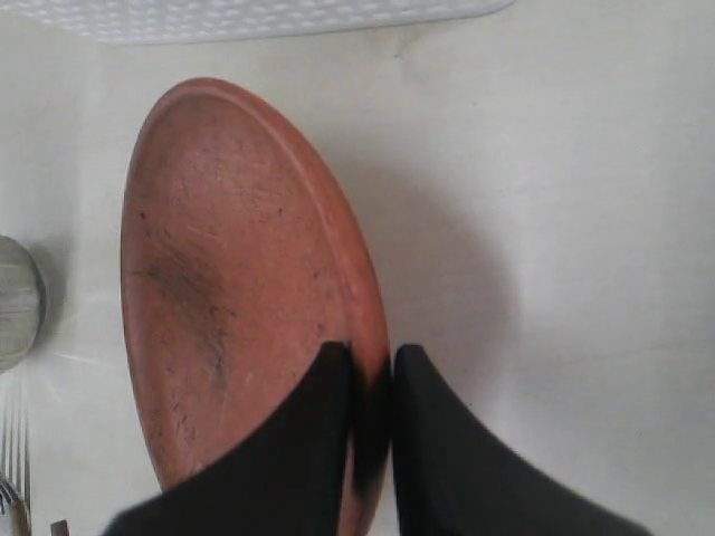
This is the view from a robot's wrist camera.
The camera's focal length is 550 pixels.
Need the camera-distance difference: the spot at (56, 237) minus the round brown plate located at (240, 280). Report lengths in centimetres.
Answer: 8.1
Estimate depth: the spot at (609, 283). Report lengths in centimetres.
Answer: 14.8
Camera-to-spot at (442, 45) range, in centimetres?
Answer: 17.3
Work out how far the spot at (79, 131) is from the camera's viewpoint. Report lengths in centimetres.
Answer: 25.2
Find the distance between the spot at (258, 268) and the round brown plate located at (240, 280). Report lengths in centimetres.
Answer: 1.1
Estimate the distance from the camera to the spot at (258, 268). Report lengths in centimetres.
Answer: 16.7
